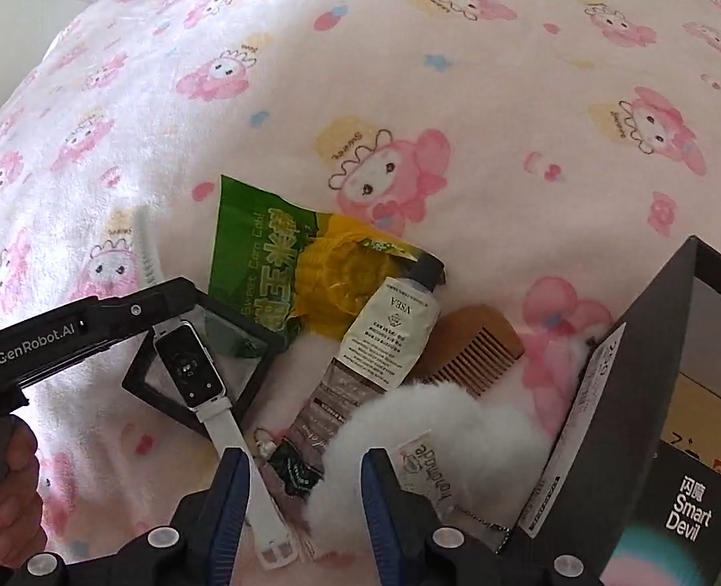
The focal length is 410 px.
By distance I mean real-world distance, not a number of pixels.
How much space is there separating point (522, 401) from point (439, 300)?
2.63 inches

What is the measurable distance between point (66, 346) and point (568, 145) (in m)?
0.292

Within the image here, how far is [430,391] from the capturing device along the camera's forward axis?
0.162 meters

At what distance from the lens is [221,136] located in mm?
294

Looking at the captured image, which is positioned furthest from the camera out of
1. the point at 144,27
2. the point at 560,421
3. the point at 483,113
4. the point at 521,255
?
the point at 144,27

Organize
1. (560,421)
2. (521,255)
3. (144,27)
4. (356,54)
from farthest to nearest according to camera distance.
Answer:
(144,27), (356,54), (521,255), (560,421)

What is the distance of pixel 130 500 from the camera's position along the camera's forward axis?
19.2 centimetres

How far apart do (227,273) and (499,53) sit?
0.848 feet

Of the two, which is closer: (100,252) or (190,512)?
(190,512)

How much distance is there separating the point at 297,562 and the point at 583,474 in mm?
136

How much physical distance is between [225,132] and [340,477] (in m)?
0.265

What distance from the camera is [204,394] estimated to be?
200mm

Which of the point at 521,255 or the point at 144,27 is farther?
the point at 144,27

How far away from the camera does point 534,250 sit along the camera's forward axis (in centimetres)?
21.3

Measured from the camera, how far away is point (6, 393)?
0.106m

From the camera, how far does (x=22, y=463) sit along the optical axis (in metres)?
0.121

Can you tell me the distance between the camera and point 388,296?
198mm

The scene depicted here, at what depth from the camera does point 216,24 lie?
0.379m

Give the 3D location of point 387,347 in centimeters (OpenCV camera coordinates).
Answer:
(1.3, 2.5, 18.9)

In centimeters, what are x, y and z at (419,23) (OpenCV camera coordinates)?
(5.4, -21.5, 27.6)

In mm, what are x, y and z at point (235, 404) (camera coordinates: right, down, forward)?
(-67, 59, 208)

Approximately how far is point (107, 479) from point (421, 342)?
0.668 ft

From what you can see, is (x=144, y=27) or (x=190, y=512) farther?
(x=144, y=27)
